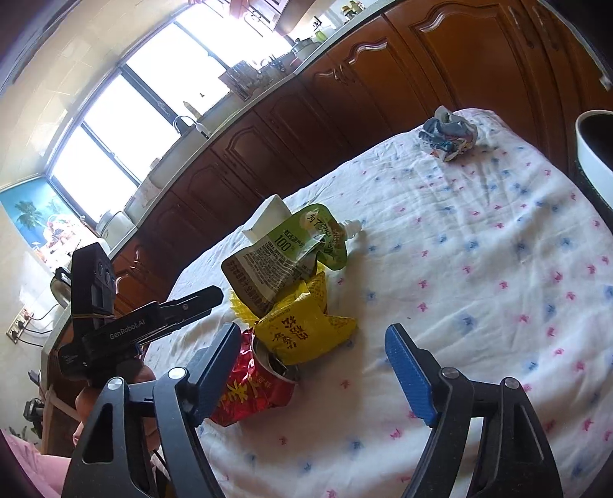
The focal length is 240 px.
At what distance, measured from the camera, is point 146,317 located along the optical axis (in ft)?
0.488

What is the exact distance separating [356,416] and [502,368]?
9.4 cm

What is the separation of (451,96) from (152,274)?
165.2cm

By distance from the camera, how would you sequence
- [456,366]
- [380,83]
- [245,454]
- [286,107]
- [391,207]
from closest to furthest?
[456,366], [245,454], [391,207], [380,83], [286,107]

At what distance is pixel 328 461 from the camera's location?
0.113m

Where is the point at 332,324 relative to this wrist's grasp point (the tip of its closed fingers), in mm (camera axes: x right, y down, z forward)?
(14, 6, 30)

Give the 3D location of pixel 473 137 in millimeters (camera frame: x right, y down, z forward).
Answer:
(180, -140, 190)

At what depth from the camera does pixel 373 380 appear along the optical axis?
13.7 centimetres

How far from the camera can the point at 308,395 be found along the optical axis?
15.9cm

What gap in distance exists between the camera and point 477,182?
171mm

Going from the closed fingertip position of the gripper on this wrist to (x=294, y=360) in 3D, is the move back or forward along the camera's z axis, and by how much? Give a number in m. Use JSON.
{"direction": "forward", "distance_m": 0.031}

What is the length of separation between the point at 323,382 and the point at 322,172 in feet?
4.872

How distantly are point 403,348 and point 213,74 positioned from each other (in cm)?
218.0

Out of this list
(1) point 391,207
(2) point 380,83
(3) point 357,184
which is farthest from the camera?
(2) point 380,83

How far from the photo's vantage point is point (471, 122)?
0.223 meters

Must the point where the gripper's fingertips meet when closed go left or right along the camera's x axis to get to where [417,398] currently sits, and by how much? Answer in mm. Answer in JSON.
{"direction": "right", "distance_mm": 38}

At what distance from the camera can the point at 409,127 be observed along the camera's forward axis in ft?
2.775

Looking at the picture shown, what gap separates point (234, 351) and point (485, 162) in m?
0.267

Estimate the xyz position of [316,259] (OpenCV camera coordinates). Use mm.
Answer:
(5, -3, 205)

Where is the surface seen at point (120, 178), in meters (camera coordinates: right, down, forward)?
(-1.677, -0.744, 1.482)

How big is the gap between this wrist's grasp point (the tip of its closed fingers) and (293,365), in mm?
55

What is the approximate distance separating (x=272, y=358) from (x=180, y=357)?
280 millimetres

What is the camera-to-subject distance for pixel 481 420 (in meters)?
0.076

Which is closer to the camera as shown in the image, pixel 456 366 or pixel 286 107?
pixel 456 366

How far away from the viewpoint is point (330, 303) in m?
0.206

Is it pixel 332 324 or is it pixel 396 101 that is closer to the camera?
pixel 332 324

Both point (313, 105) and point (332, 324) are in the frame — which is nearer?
point (332, 324)
